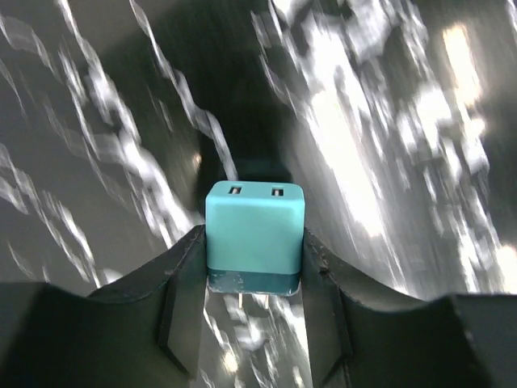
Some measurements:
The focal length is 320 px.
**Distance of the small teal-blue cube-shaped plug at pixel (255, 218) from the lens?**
12.3 cm

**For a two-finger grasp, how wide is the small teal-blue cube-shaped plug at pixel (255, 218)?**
3.9 cm

